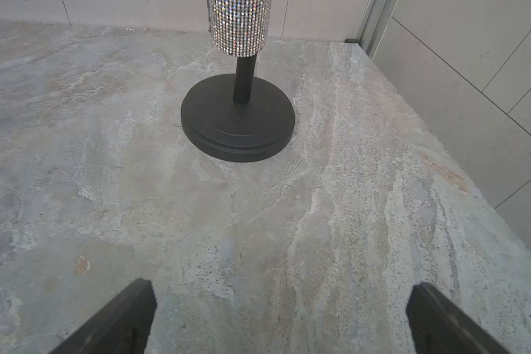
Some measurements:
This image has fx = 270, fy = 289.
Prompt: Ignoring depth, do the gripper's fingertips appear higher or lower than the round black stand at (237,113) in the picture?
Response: In the picture, the gripper's fingertips appear lower than the round black stand at (237,113).

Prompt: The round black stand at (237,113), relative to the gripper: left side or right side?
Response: left

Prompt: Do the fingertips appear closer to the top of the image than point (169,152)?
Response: No.

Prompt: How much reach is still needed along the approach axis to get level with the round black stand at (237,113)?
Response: About 0.182 meters along the axis.

